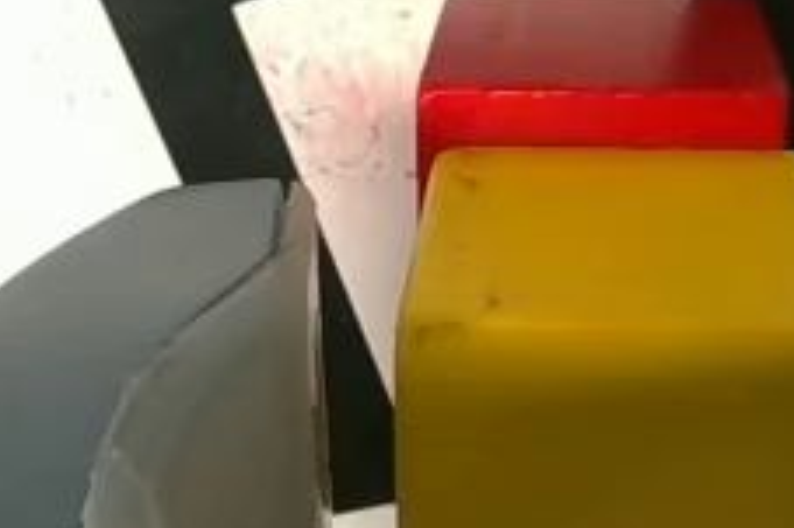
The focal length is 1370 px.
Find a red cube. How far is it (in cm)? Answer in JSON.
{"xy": [529, 68], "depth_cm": 15.7}
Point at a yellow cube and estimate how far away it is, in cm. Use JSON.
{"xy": [631, 323], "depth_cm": 12.0}
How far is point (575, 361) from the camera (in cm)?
12.0
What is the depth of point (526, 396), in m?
0.121
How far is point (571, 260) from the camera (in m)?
0.129
